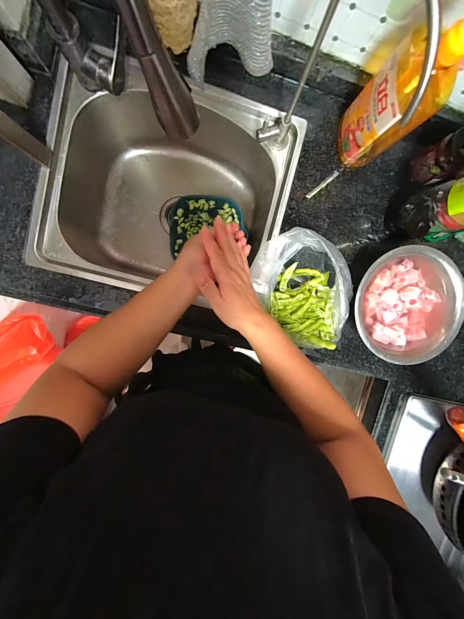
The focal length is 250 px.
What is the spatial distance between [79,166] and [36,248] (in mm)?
191

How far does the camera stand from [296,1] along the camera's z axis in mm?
362

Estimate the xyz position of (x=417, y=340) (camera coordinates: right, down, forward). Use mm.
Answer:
(389, 66, 515)

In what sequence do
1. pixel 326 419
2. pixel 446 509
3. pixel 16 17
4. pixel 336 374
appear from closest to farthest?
pixel 326 419, pixel 16 17, pixel 446 509, pixel 336 374

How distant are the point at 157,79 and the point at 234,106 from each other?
285 mm

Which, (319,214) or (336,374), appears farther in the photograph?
(336,374)

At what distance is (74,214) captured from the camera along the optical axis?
522 mm

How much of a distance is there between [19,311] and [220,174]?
2.232 feet

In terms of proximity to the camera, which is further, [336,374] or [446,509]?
[336,374]

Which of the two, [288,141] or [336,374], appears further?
[336,374]

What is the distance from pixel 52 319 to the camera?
1.01 meters

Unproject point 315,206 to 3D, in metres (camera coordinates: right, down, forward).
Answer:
(0.170, -0.210, 0.503)

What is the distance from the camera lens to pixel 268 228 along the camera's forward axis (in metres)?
0.51

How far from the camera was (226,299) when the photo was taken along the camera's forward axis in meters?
0.34

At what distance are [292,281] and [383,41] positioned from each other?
16.17 inches

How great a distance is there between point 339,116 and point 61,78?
1.686ft

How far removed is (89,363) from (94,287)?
8.60 inches

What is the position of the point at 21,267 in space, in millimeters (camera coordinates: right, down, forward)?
(-394, -78, 460)

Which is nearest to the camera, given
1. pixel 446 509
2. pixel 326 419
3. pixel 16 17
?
pixel 326 419

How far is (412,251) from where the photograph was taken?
0.47 m

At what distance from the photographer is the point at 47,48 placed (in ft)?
1.34

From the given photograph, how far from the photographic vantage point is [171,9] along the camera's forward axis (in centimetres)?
21.2

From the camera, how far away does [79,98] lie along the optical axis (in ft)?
1.49
